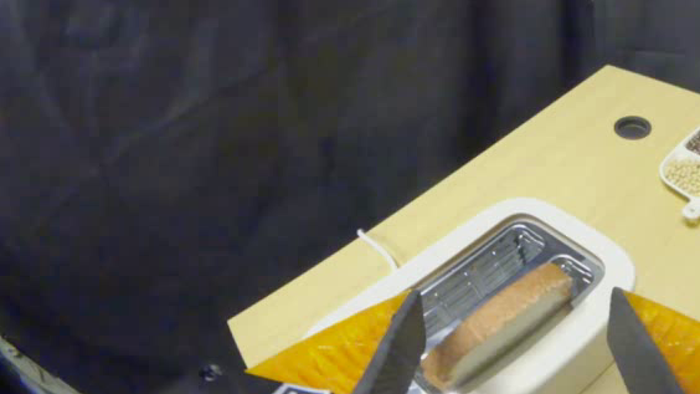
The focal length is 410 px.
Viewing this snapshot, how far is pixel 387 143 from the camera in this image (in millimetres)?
662

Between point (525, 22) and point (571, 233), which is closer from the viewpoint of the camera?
point (571, 233)

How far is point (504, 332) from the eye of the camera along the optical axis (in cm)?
15.4

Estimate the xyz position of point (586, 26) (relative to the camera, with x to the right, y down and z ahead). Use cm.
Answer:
(47.3, -41.5, 67.7)

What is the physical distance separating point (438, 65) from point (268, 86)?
0.925ft

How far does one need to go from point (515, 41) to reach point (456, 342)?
0.694 m

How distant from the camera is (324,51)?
0.554 metres

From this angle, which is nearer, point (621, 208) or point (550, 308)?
point (550, 308)

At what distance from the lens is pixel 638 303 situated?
0.351 ft

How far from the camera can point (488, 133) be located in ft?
2.418

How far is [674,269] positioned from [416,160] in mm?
467

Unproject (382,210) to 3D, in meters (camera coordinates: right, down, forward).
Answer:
(0.057, 0.027, 0.719)

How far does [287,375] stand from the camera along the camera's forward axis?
0.101 m

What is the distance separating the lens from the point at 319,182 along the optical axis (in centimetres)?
65.0

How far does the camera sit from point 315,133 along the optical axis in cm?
61.0

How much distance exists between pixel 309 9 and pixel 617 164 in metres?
0.483

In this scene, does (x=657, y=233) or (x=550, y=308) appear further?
(x=657, y=233)
